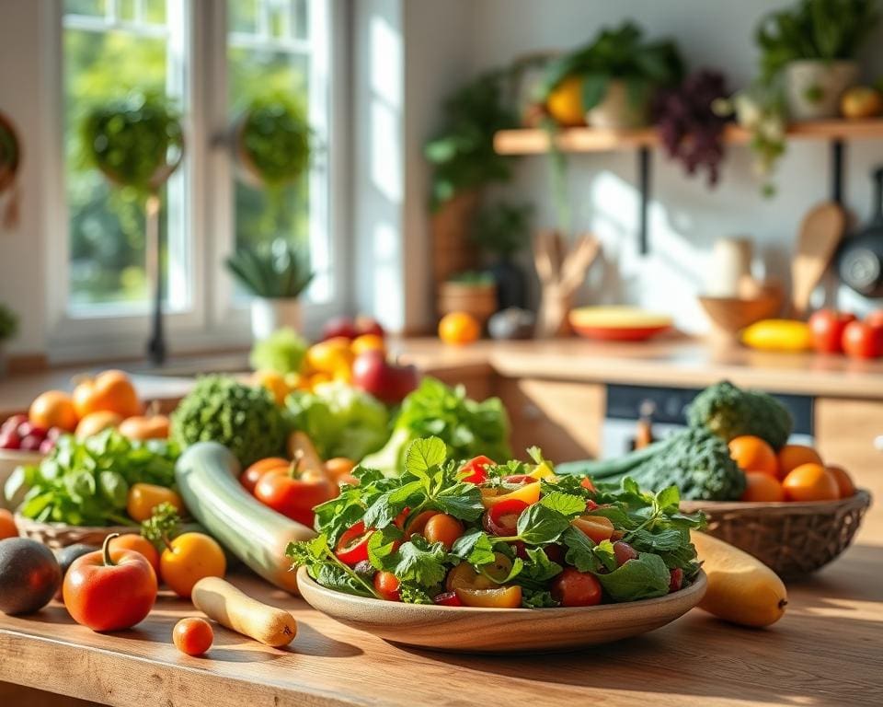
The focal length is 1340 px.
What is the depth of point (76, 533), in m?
1.562
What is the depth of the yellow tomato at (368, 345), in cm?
352.9
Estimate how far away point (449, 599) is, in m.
1.175
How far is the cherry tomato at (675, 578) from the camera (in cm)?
125.2
